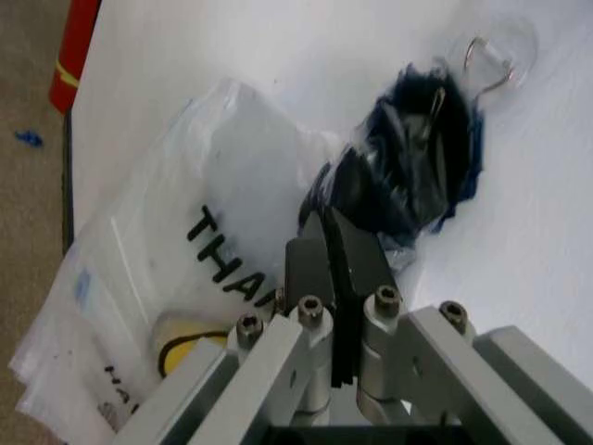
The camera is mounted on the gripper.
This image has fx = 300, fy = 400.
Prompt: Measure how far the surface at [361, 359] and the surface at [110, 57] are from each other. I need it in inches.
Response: The surface at [110, 57] lies at a distance from the surface at [361, 359] of about 27.3 inches.

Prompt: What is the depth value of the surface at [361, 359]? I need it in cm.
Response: The surface at [361, 359] is at a depth of 9.3 centimeters.

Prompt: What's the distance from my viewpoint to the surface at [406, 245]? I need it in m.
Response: The surface at [406, 245] lies at roughly 0.130 meters from the camera.

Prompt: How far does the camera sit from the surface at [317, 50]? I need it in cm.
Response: The surface at [317, 50] is at a depth of 22.0 centimeters.

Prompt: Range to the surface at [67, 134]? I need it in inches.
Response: The range from the camera to the surface at [67, 134] is 30.7 inches.

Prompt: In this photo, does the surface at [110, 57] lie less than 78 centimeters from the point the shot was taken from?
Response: yes

